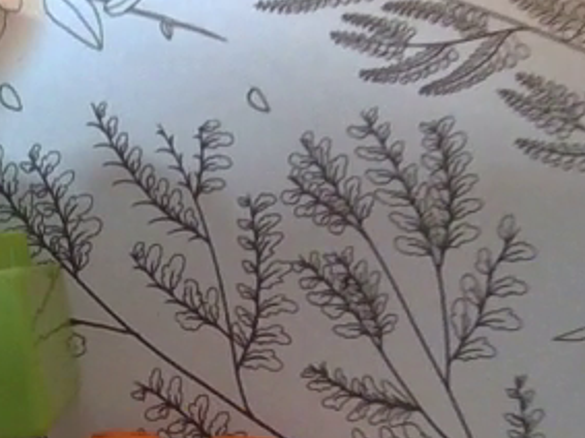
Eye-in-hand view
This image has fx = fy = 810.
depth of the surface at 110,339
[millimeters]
119 mm
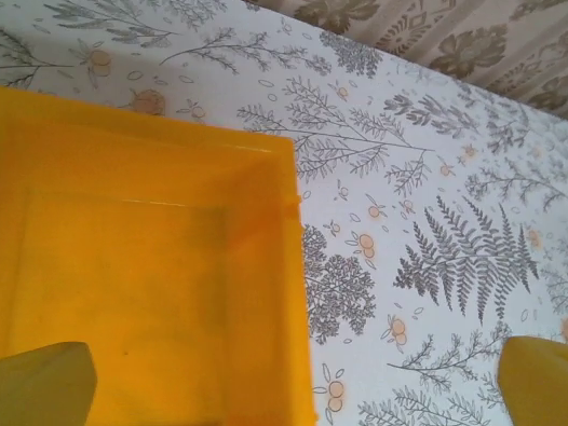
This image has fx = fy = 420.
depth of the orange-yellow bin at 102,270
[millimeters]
210 mm
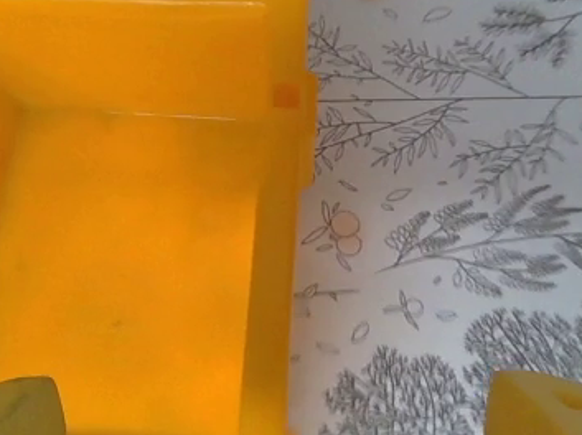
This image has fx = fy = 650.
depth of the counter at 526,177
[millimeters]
234 mm
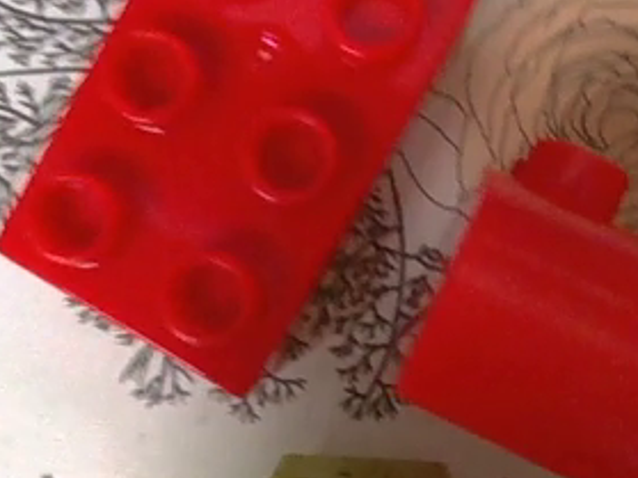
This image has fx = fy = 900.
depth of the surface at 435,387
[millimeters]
63 mm
